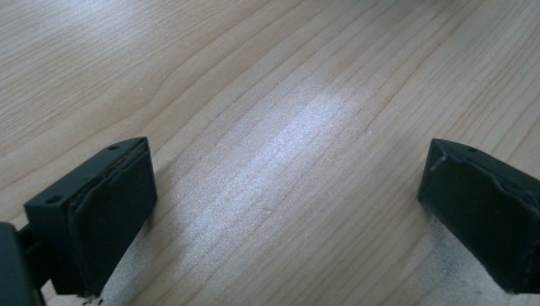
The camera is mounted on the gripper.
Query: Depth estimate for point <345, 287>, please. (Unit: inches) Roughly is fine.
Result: Around 3 in.
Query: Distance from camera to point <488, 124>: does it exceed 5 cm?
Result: Yes.
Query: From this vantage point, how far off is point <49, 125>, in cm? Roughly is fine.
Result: Around 11 cm.
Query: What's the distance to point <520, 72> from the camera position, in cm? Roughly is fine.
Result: Around 12 cm.
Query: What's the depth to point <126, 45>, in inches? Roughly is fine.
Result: Around 5 in.
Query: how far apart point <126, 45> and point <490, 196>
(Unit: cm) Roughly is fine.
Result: Around 14 cm.
